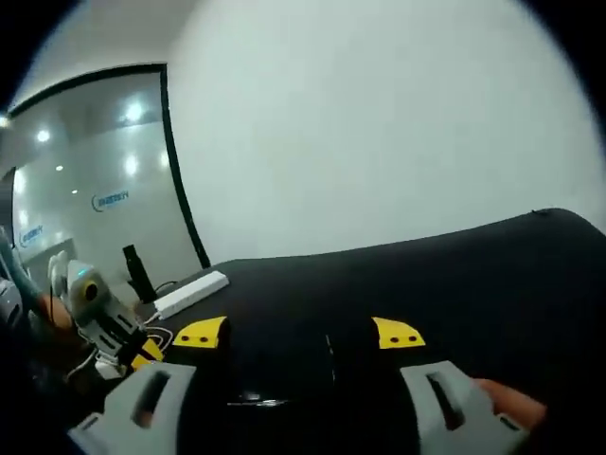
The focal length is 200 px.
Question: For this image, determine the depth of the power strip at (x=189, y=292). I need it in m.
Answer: 0.411

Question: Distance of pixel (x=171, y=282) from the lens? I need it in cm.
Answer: 92.7

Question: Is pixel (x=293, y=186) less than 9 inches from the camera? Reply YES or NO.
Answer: NO

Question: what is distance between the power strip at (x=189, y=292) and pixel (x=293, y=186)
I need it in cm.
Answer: 36.9

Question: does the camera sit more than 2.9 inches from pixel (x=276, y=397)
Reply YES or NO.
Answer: YES

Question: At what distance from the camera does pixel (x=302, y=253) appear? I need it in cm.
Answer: 55.0

